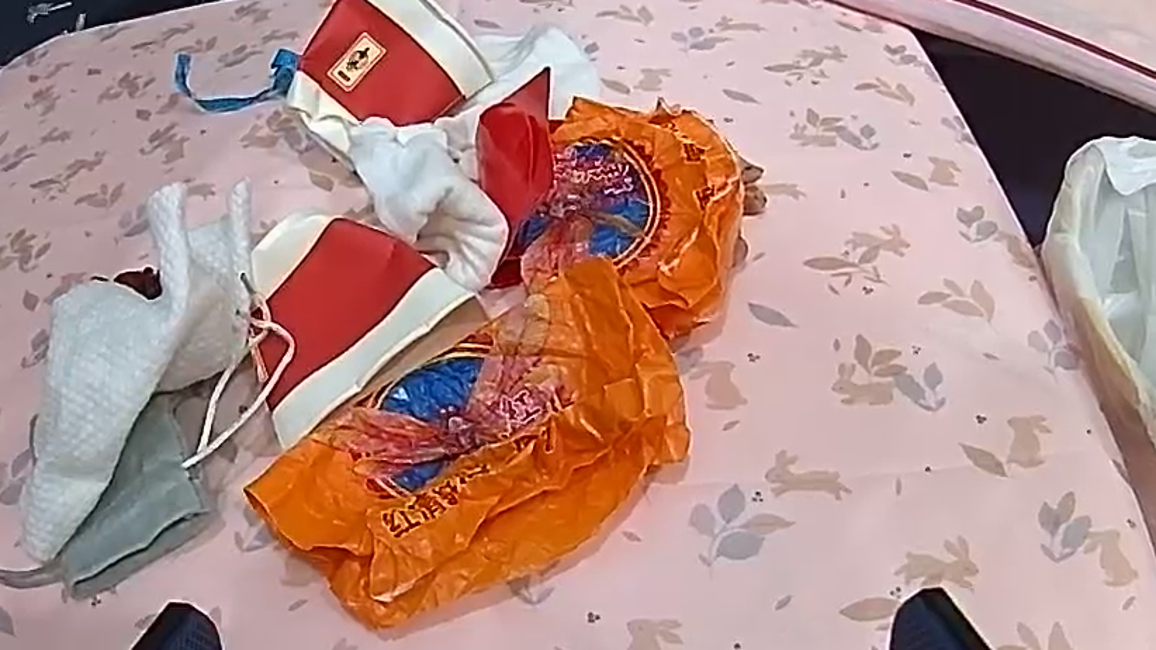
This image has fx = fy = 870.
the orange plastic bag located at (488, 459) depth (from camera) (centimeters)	28.9
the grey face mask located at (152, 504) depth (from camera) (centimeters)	27.9
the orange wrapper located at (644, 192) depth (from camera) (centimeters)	35.2
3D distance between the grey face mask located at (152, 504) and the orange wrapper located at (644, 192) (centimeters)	22.7
